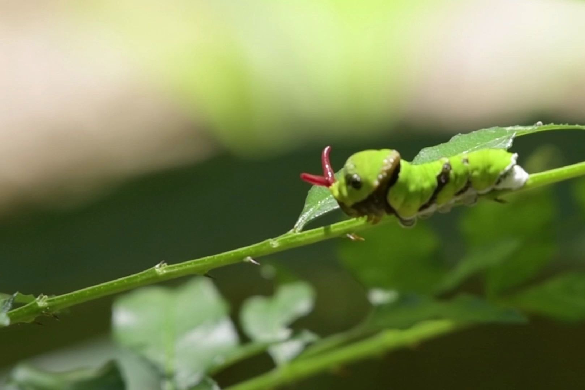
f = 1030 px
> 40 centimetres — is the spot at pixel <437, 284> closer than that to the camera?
yes
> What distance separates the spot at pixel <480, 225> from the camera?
24 centimetres
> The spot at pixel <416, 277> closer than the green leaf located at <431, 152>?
no
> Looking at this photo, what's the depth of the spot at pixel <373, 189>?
17 centimetres
